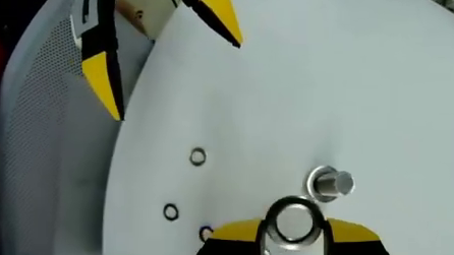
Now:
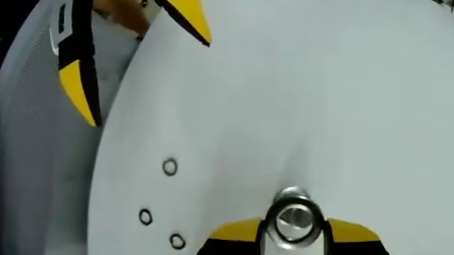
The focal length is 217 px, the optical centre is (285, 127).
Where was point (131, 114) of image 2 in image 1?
[152, 109]
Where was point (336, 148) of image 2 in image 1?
[355, 132]
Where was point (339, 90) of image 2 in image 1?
[353, 80]
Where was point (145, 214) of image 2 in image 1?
[170, 209]
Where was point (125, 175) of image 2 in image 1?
[147, 170]
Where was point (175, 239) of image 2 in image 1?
[205, 231]
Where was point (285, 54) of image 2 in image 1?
[302, 49]
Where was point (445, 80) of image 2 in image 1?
[444, 70]
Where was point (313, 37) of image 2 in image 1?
[325, 33]
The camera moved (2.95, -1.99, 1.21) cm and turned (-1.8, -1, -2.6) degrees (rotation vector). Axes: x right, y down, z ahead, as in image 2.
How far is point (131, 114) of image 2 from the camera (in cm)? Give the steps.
In image 1: (152, 109)
Lens distortion: too large to triangulate
Depth ≈ 20.5 cm
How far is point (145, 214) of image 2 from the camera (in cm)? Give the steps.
In image 1: (170, 209)
Lens distortion: too large to triangulate
Depth ≈ 18.2 cm
